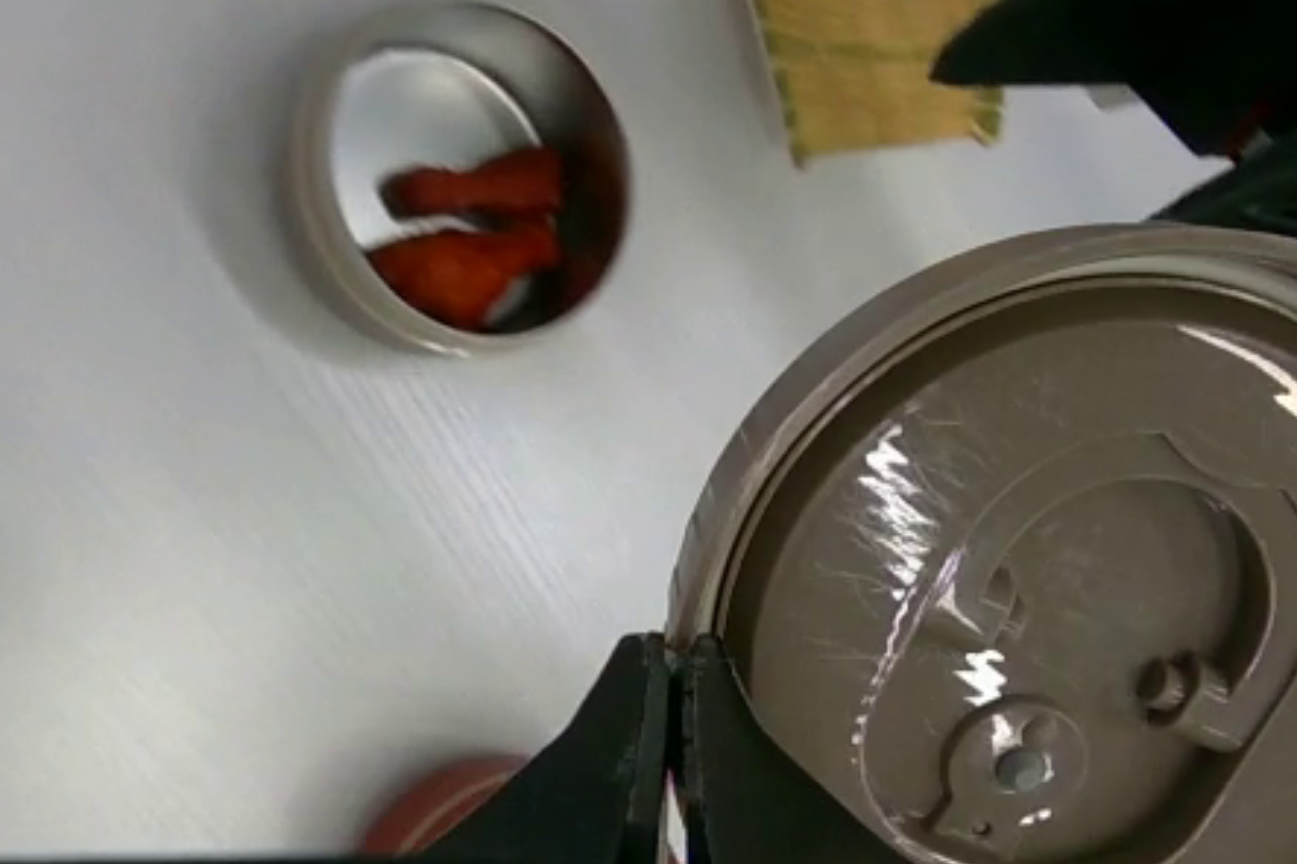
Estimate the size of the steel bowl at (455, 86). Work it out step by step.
Physical span ≈ 11.4 cm
Edge pixels: (458, 1), (458, 352)
Span in pixels = 352 - 1 = 351 px
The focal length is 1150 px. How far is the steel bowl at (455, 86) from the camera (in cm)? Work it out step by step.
Distance from the camera = focal length · physical span / span in pixels = 1150 · 11.4 / 351 = 37.4 cm
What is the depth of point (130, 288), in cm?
35.7
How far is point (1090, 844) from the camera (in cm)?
16.4
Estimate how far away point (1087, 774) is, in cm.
16.2
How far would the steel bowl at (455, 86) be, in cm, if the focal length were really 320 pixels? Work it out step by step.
Distance from the camera = focal length · physical span / span in pixels = 320 · 11.4 / 351 = 10.4 cm
